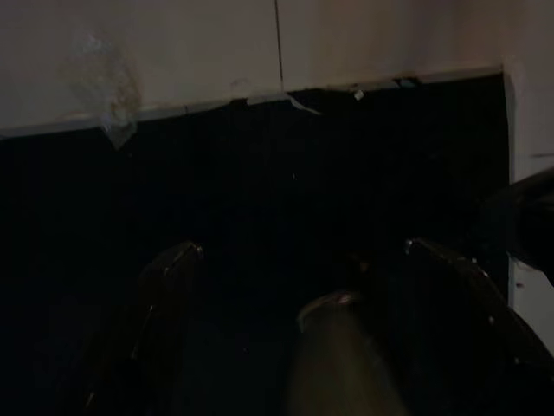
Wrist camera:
Measured from the camera, pixel (x=297, y=183) is 58.7 centimetres away.
The distance between the lens and the black mat at (x=286, y=191) is 58.5 centimetres.
The camera sees pixel (x=531, y=149) at a depth of 59.9 centimetres.
The camera sees pixel (x=352, y=93) at a depth of 60.4 centimetres.
The direct distance between pixel (x=531, y=149) and the black mat at (x=286, y=191) works out to 42.5 centimetres.
